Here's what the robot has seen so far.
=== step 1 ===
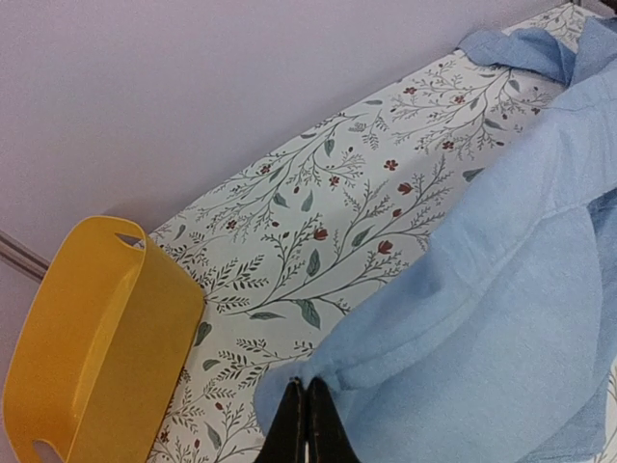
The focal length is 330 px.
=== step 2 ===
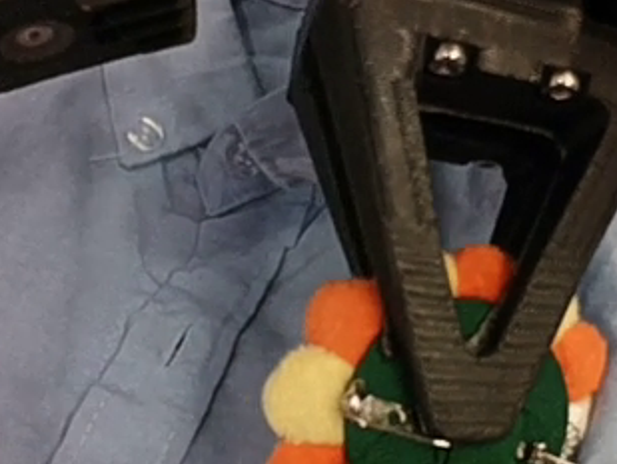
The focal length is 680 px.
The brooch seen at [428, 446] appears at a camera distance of 10.8cm.
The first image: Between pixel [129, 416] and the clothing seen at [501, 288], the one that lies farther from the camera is pixel [129, 416].
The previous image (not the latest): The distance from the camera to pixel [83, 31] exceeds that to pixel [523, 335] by 8.4cm.
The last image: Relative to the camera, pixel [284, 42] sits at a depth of 23.1cm.
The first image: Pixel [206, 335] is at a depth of 34.3cm.
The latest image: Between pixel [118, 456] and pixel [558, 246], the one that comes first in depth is pixel [558, 246].
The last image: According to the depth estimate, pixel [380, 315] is 11.1cm from the camera.
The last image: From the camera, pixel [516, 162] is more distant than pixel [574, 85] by 2.7cm.
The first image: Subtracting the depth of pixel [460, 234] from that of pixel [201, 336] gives 17.7cm.
